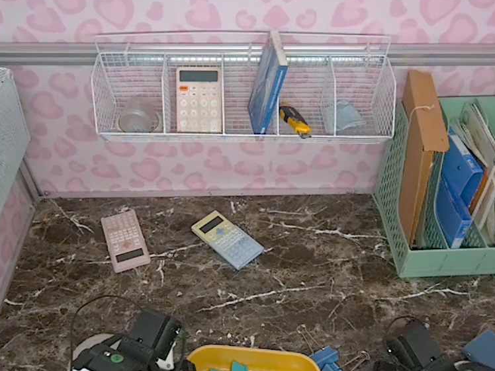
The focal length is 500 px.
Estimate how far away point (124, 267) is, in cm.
108.9
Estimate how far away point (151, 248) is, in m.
1.129
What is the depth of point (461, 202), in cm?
98.8
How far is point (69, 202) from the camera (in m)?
1.235
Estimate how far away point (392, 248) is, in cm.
111.9
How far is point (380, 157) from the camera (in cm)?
119.6
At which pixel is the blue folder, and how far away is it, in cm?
(458, 181), 98.9 cm
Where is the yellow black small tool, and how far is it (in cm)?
(300, 125), 94.1 cm
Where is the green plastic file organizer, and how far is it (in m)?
(468, 185), 0.975 m
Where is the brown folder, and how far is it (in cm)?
(425, 133), 85.2 cm
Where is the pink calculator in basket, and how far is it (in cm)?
(198, 90), 95.9 cm
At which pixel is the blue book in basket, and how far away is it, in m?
(270, 75), 0.875 m
